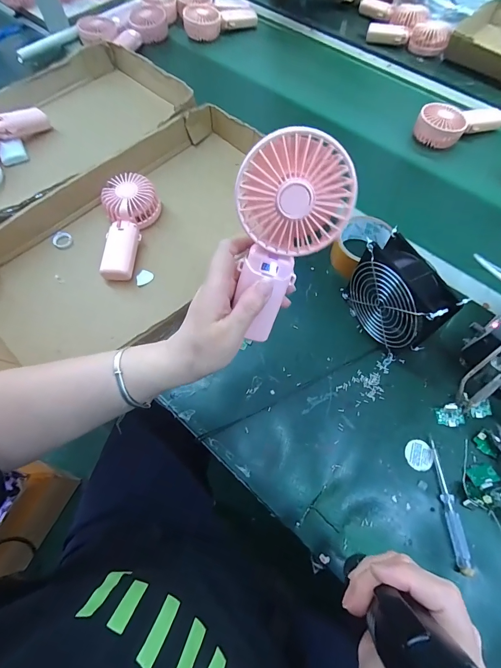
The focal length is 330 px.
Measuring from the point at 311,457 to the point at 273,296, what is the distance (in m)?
0.213

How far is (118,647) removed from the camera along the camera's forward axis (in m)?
0.197

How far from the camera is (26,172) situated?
2.022ft

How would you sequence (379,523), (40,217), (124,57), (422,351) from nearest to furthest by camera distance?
(379,523), (422,351), (40,217), (124,57)

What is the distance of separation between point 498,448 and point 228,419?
316mm

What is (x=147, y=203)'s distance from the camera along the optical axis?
518mm

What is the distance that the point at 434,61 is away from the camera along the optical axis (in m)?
0.750

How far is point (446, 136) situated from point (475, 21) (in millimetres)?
464

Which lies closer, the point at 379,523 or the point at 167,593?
the point at 167,593

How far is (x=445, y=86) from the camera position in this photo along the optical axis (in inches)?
28.03

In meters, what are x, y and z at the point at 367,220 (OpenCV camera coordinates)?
(0.179, -0.174, 0.505)

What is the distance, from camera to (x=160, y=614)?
0.229 metres

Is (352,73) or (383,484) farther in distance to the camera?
(352,73)

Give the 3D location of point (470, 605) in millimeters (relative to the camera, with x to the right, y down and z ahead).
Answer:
(225, 278, 338)

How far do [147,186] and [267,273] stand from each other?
342 millimetres

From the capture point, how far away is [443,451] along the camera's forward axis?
39.6 cm

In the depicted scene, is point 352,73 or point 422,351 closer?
point 422,351

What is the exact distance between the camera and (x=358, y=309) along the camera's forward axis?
17.98 inches

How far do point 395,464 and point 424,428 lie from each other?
0.200 feet

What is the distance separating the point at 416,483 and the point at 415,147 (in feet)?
2.070

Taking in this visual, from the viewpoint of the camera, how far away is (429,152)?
0.652 m

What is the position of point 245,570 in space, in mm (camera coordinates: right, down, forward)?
(-6, 305, 427)

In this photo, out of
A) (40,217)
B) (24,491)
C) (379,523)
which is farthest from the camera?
(24,491)
